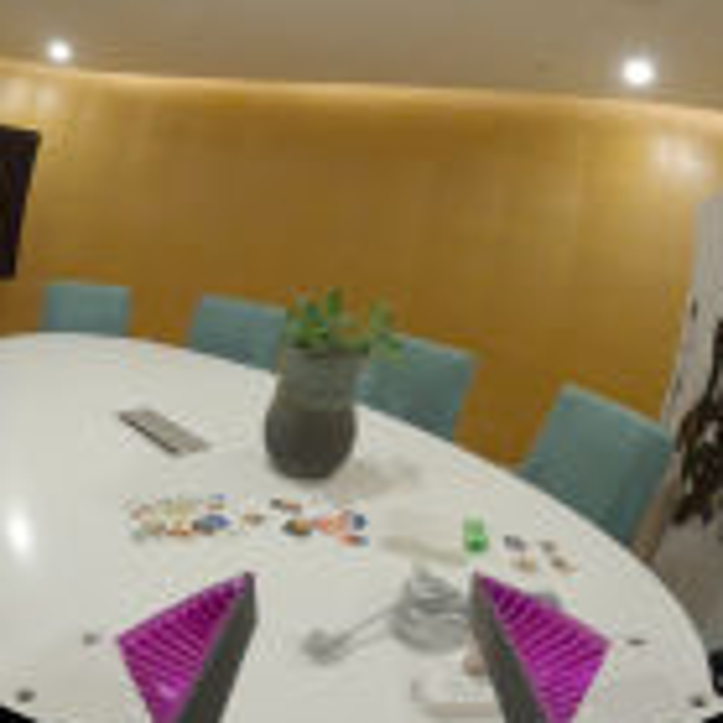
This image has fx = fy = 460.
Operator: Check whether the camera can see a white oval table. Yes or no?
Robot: Yes.
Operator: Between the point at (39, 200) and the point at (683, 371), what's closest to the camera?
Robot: The point at (683, 371), by the look of it.
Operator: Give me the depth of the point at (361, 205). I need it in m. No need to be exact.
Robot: About 3.3 metres.
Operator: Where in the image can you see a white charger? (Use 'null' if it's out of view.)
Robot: (455, 694)
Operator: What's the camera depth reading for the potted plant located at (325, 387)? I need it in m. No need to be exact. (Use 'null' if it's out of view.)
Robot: I'd estimate 0.9 metres.
